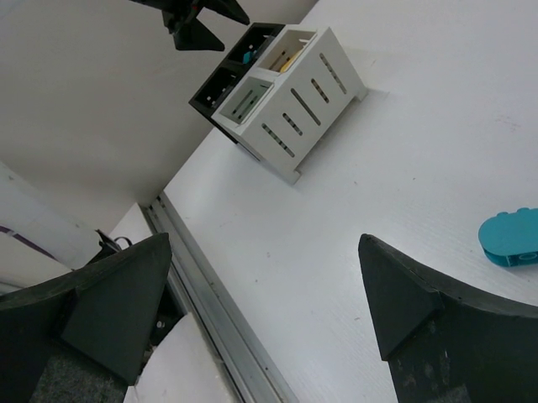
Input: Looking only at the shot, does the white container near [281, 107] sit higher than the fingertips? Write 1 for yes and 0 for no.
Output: 1.
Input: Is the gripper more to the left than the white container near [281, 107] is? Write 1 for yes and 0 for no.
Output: 1
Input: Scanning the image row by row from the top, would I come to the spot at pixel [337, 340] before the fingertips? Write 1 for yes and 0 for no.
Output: 0.
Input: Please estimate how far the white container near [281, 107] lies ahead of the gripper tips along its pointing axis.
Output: Around 0.301 m.
